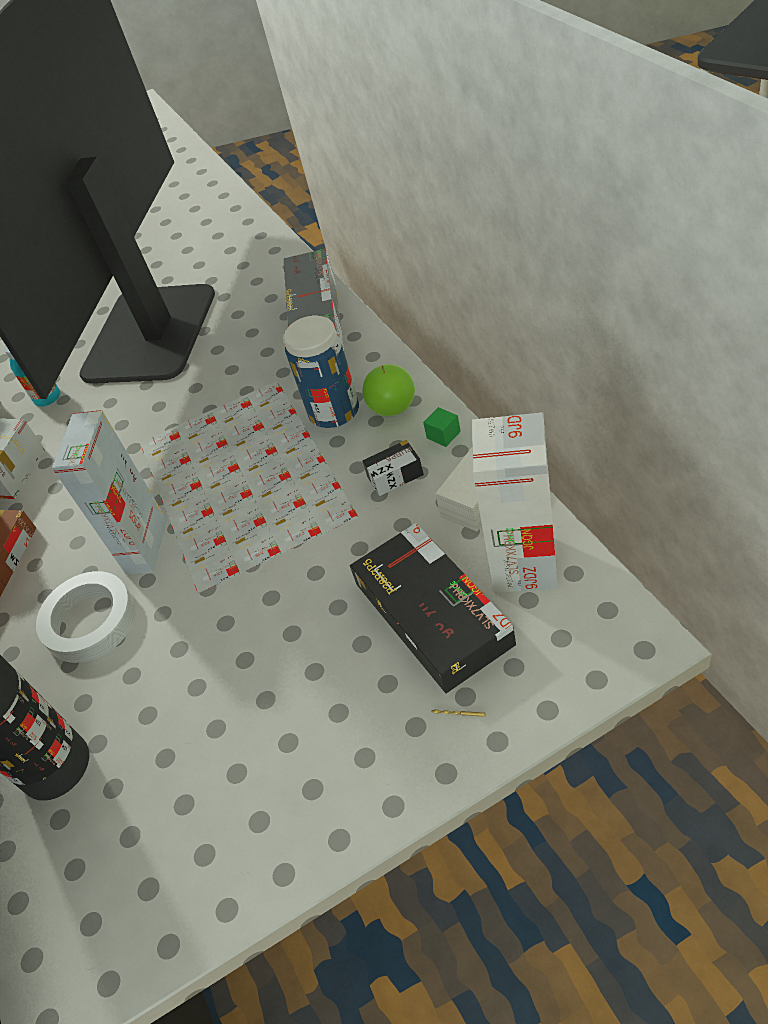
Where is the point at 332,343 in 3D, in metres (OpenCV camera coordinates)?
(-0.063, -0.206, 1.107)

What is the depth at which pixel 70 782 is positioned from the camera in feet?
3.026

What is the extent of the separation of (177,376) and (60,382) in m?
0.194

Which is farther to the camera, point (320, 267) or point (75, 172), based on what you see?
point (320, 267)

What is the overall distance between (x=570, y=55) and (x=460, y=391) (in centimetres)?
101.7

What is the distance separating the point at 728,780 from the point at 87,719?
1081mm

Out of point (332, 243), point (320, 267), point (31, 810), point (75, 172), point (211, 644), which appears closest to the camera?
point (31, 810)

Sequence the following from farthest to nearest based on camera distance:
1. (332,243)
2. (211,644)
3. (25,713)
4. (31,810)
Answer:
(332,243) > (211,644) > (31,810) > (25,713)

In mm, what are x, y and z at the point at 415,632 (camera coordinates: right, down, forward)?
(32, 123, 922)

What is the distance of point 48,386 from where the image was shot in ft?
3.769

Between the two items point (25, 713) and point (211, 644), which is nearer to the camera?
point (25, 713)

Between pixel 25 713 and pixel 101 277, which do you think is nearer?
pixel 25 713

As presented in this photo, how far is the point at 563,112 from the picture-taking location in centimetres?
117.9

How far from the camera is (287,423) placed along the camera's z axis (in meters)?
1.220

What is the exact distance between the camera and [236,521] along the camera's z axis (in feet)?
3.684

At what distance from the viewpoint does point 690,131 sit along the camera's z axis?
985 millimetres

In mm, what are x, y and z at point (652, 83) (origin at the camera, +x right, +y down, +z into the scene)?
(297, -474, 1001)

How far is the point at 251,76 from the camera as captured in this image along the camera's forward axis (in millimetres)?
3188

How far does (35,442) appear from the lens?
126.1 centimetres

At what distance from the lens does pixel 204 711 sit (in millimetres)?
957

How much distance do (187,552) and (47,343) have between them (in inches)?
12.79

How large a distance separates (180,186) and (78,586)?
3.081 ft

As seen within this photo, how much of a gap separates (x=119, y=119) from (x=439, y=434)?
2.254 ft
